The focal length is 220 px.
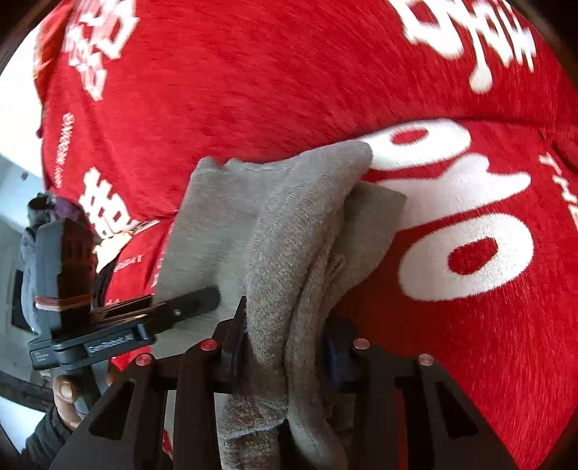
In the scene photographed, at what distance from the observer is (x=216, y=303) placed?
161mm

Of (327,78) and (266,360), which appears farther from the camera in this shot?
(327,78)

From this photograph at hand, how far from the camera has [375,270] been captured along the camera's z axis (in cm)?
15.6

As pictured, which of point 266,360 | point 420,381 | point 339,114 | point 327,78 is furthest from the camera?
point 339,114

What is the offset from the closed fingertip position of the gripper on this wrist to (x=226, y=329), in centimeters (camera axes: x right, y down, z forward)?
(-2.6, 0.0, -3.8)

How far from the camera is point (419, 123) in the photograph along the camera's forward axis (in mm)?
175

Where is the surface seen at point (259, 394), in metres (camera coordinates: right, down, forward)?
(-0.011, 0.063, 0.080)

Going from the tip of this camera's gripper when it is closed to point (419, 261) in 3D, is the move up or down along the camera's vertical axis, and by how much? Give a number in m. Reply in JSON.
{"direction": "up", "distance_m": 0.026}

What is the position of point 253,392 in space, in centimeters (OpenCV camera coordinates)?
(-1.3, 6.2, 8.0)

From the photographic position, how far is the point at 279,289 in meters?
0.10

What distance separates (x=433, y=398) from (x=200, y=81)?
0.962 feet

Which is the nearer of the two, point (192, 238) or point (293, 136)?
point (192, 238)

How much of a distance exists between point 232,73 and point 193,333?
23.6 cm

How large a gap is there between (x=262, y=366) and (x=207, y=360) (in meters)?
0.03

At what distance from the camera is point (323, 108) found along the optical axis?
0.614 feet

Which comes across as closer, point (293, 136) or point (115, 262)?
point (293, 136)

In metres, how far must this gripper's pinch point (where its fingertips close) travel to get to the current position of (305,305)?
0.04

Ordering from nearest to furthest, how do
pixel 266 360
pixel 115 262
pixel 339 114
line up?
pixel 266 360
pixel 339 114
pixel 115 262

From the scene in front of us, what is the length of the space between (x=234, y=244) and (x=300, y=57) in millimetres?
173

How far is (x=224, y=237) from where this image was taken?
0.589 ft

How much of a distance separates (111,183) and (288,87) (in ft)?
1.68

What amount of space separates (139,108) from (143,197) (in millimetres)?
222

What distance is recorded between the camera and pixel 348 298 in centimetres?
16.0

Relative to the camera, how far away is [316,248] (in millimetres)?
108

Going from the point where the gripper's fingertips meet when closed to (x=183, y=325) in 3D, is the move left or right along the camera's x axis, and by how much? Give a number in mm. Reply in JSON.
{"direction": "left", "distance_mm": 80}

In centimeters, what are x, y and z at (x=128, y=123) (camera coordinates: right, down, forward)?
(-23.7, -18.7, 23.8)

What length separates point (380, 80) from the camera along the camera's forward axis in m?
0.14
